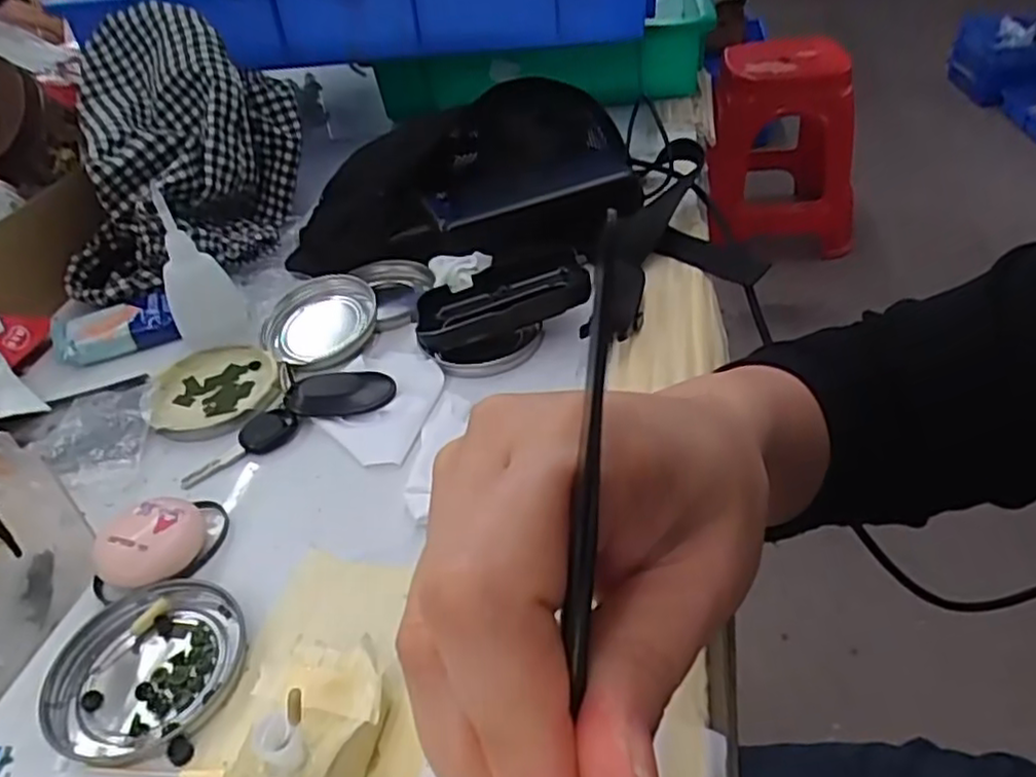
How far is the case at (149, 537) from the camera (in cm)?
34.5
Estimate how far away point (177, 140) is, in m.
0.498
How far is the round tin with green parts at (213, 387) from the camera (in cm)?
44.8
